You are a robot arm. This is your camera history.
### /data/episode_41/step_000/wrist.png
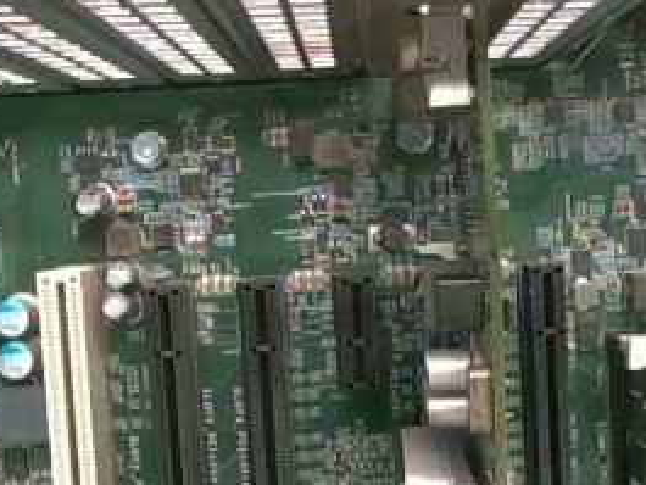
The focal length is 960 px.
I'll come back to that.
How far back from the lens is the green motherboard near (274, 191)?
0.214 m

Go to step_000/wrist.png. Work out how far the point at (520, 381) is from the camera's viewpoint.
0.210 m

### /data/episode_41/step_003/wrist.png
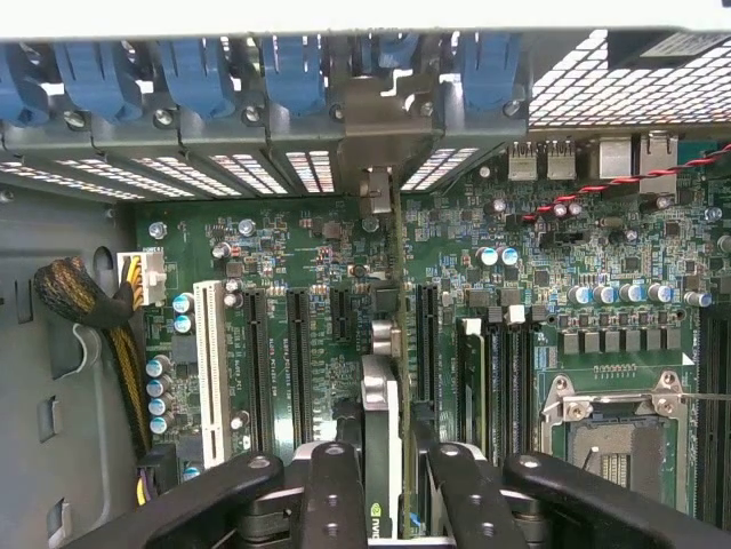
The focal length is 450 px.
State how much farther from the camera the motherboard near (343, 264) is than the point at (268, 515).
0.129 m

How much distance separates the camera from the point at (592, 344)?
0.216 m

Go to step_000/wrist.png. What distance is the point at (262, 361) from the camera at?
0.214 m

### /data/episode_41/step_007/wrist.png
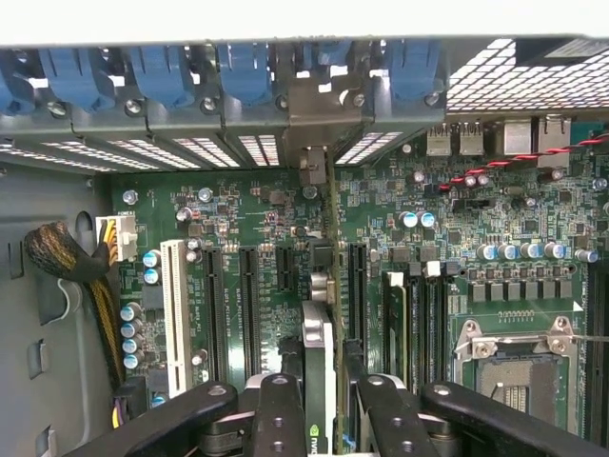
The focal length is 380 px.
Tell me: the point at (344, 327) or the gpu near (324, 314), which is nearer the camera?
the gpu near (324, 314)

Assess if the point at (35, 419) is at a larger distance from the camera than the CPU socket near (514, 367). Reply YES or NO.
NO

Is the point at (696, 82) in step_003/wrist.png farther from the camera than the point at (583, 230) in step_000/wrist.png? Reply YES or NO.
NO

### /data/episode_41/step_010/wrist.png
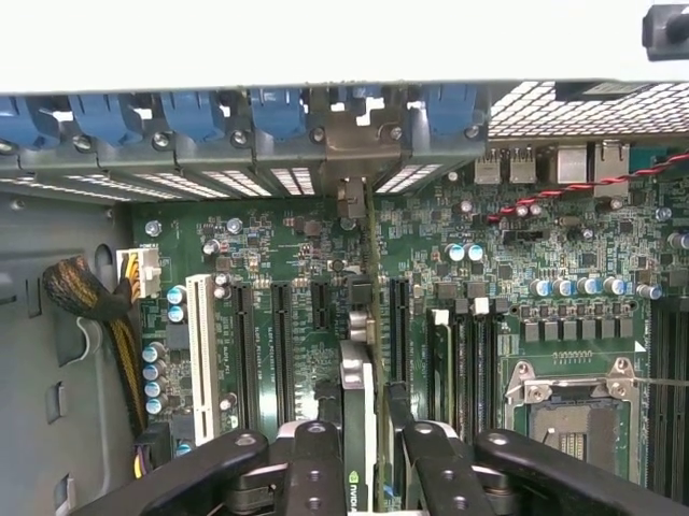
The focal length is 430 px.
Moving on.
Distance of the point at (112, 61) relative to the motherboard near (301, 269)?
0.159 m

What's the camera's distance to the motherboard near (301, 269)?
0.222 m

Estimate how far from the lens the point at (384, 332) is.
0.223 m

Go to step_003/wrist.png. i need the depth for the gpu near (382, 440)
0.140 m

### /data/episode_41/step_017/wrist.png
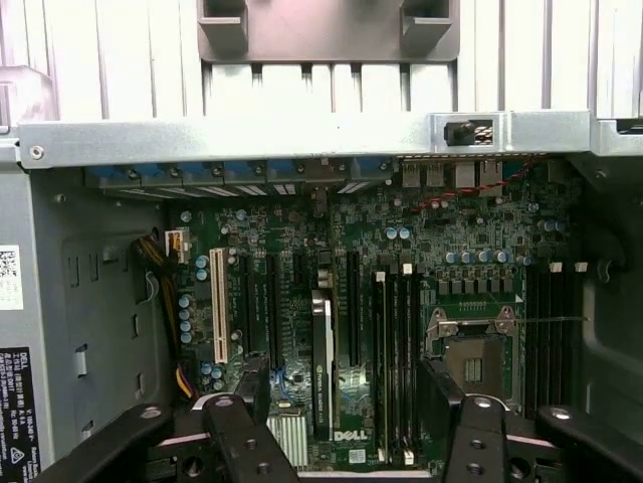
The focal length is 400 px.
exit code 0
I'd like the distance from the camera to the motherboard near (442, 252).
0.311 m

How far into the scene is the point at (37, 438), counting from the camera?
0.161 m

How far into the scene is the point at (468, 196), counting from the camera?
0.309 m

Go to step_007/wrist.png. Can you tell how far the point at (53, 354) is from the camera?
0.165 m

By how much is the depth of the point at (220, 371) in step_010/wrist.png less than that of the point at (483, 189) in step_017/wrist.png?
0.056 m

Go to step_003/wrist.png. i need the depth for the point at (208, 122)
0.104 m

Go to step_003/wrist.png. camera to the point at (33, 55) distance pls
0.095 m

